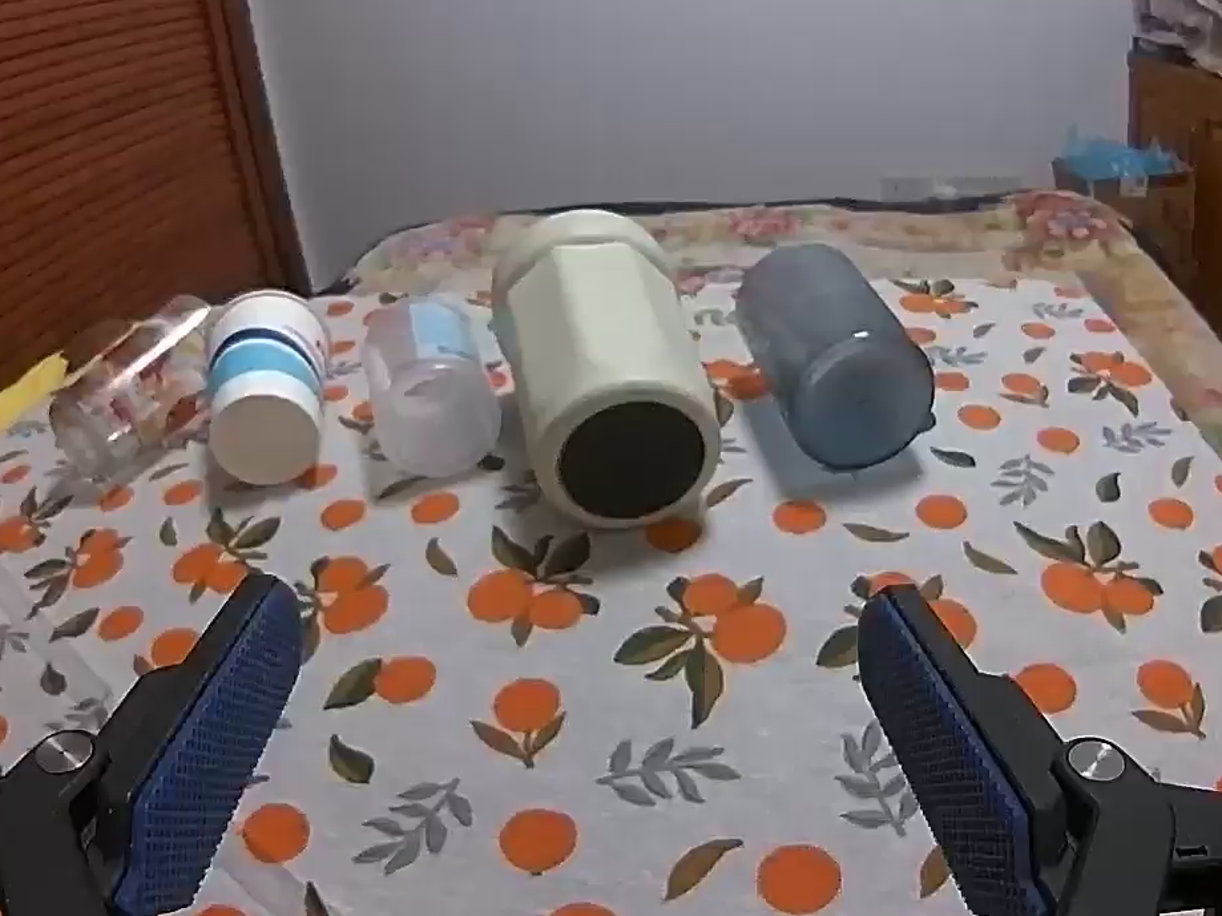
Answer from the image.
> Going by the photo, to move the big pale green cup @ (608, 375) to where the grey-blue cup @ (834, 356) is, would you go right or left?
right
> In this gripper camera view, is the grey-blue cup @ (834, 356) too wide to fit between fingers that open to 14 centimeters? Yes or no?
no
